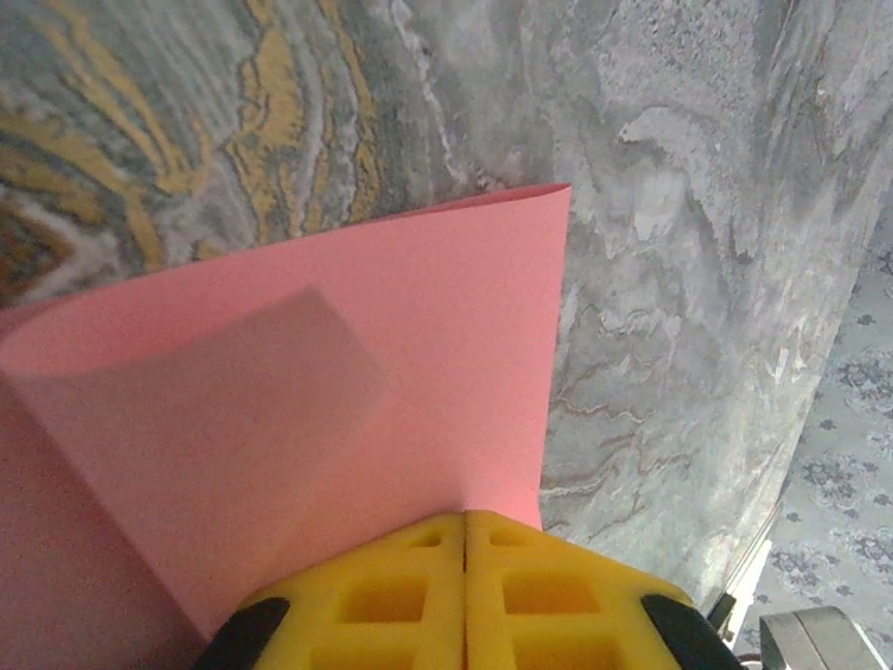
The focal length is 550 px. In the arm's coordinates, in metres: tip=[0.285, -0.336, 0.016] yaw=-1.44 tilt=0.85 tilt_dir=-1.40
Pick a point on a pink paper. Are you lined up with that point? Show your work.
Pink paper: at (349, 405)
Spot straight below the gripper: (451, 535)
Offset right in the image ≈ -0.020 m
Offset up in the image ≈ 0.035 m
Image right, in the arm's axes = (cos(yaw), sin(yaw)) = (cos(-1.44), sin(-1.44)) = (0.130, -0.991)
Image up, in the arm's axes = (-sin(yaw), cos(yaw)) = (0.991, 0.130)
Move = offset right × image right + offset up × image up = -0.020 × (0.130, -0.991) + 0.035 × (0.991, 0.130) = (0.032, 0.024) m
Target = tip + move = (0.285, -0.336) + (0.032, 0.024) = (0.317, -0.312) m
Length of the move = √(0.032² + 0.024²) = 0.040 m
Lined up (within 0.02 m)? 0.040 ≥ 0.02, so no
